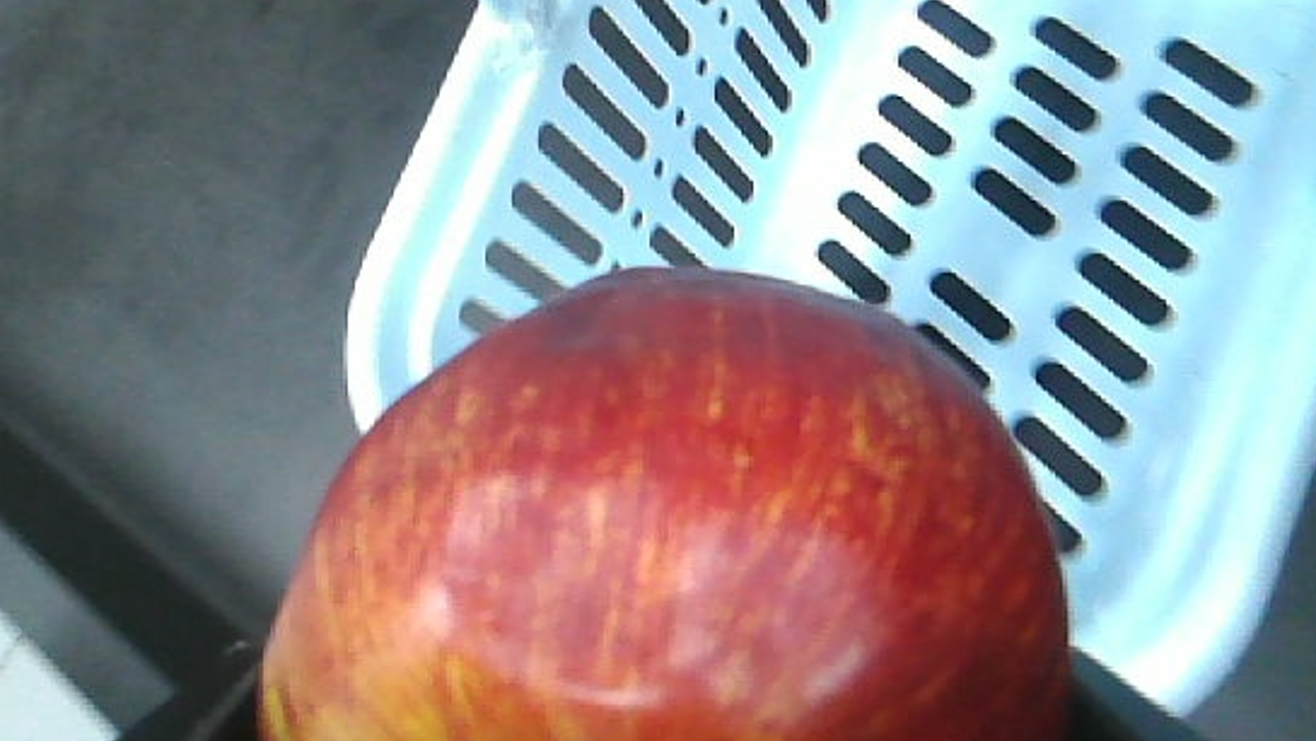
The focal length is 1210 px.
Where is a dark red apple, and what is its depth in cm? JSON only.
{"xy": [665, 691], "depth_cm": 7.9}
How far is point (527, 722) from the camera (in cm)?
8.3
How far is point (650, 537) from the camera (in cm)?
9.0
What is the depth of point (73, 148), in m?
0.565
